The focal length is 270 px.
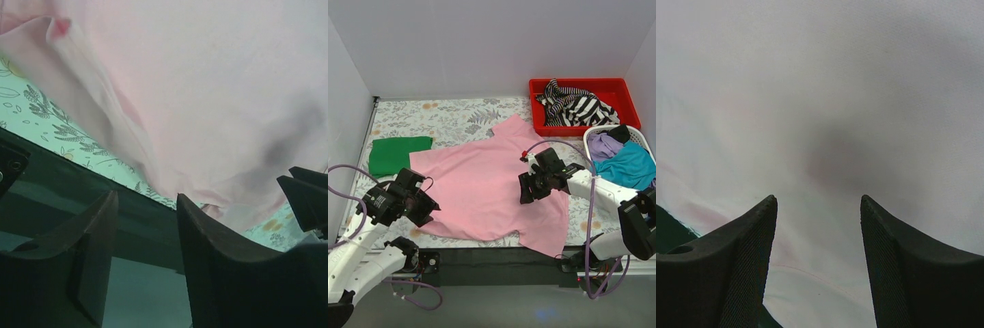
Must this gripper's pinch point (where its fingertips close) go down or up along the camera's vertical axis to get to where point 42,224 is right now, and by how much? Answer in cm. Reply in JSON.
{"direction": "down", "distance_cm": 5.6}

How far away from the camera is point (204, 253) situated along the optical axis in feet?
0.256

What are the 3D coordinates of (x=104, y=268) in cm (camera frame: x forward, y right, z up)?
(11.5, -2.6, -4.6)

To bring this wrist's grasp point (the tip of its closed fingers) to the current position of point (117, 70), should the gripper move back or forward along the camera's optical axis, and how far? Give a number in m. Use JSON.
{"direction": "forward", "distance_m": 0.094}

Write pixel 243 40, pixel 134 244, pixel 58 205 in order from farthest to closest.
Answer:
pixel 134 244 > pixel 58 205 > pixel 243 40

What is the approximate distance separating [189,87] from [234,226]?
13.18 inches

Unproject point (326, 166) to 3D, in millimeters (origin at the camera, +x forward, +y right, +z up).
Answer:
(534, 313, -5)

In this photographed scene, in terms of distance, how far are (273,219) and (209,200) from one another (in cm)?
24.9

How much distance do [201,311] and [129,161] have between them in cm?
23.3

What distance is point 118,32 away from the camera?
22.3 centimetres

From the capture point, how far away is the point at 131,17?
22.0 cm

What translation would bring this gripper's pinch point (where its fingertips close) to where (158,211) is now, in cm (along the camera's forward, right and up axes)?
(25.4, 0.3, -5.2)

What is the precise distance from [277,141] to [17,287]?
1.388ft

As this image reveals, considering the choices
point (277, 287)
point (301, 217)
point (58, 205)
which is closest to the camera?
point (277, 287)

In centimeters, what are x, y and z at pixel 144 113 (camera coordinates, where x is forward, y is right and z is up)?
(28.3, -2.1, 5.3)

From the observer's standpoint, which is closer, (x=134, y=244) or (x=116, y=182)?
(x=116, y=182)

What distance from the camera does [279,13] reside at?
280 millimetres

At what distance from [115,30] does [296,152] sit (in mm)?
361

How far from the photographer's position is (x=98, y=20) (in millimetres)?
210

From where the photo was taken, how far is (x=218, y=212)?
0.444 meters

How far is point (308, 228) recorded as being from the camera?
1.204 ft

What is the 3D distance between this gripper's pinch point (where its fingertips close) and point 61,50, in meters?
0.146

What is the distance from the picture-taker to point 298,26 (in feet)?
0.983

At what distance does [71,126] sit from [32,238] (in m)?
0.165

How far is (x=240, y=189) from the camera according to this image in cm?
45.4

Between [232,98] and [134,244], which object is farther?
[134,244]

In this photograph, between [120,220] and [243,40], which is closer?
[243,40]
